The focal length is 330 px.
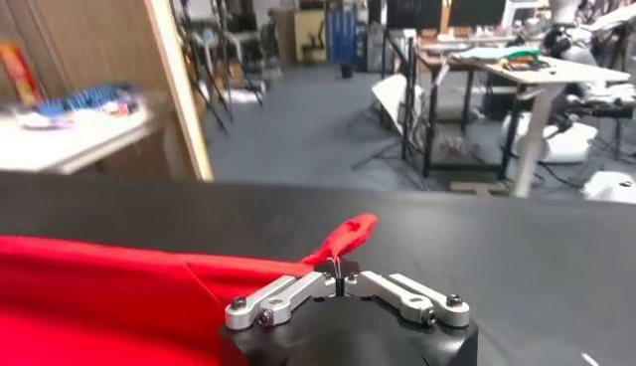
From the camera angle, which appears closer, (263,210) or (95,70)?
(263,210)

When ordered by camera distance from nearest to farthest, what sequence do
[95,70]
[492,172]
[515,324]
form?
[515,324] → [95,70] → [492,172]

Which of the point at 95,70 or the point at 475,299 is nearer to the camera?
the point at 475,299

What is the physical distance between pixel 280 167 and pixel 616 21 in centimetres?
219.7

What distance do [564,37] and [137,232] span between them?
2389 millimetres

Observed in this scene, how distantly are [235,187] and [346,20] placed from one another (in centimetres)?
702.4

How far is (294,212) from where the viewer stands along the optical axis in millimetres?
451

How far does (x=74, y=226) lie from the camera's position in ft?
1.477

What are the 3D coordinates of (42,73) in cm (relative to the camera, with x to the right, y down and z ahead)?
(-111.5, -46.3, 130.0)

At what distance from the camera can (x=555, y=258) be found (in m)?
0.345

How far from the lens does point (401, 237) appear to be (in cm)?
39.0

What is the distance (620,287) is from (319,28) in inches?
284.33

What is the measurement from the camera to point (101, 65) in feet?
4.276

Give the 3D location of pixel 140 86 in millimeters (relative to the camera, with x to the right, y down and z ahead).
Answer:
(-607, -347, 1099)

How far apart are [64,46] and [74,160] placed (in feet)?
2.648

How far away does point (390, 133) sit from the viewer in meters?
3.034

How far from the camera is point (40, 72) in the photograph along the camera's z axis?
1302 mm

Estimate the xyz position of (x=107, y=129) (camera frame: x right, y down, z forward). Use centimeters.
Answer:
(-57.9, -16.0, 88.6)

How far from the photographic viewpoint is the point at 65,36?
49.09 inches

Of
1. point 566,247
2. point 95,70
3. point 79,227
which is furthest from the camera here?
point 95,70

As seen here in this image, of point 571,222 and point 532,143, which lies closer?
point 571,222

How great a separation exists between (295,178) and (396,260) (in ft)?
6.551

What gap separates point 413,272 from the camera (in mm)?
339
